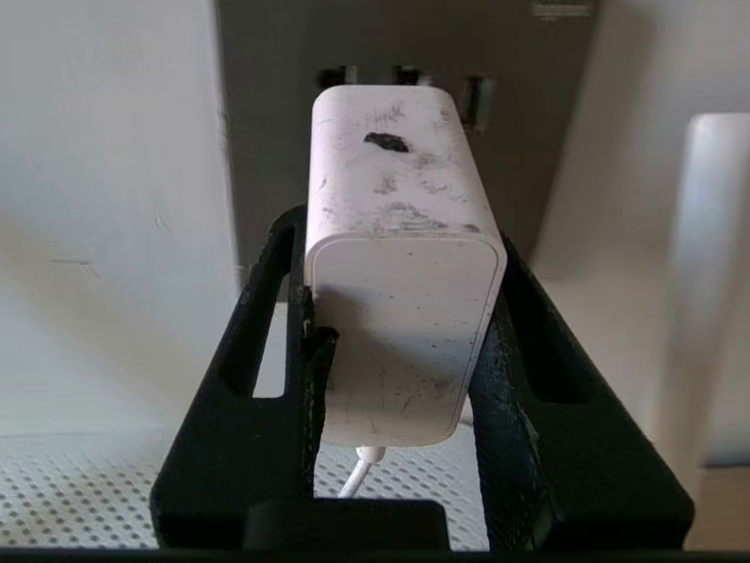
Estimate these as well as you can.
Would a depth camera at this viewpoint give the white adapter a greater depth reading than the dark grey wall socket?
A: yes
B: no
=> B
Suppose one were moved onto the camera's line of sight to the other, both keeping their distances. Which of the dark grey wall socket or the white adapter would be blocked?
A: the white adapter
B: the dark grey wall socket
=> B
